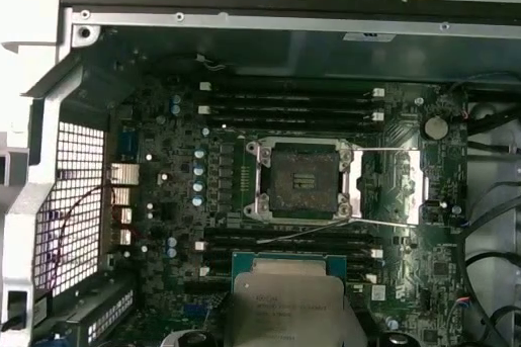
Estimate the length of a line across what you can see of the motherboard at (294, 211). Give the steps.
Physical size ≈ 30.1 cm
Endpoints: (112, 206), (464, 217)
Size in pixels = √((464 − 112)² + (217 − 206)²) = 352 px
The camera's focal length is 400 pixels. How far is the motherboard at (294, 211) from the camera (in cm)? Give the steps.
Distance from the camera = focal length × physical size ÷ size in pixels = 400 × 30.1 ÷ 352 = 34.2 cm
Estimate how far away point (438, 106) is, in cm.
35.4
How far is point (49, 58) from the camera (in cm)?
21.0
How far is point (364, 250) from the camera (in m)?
0.343
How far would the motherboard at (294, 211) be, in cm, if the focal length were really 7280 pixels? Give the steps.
Distance from the camera = focal length × physical size ÷ size in pixels = 7280 × 30.1 ÷ 352 = 622.5 cm
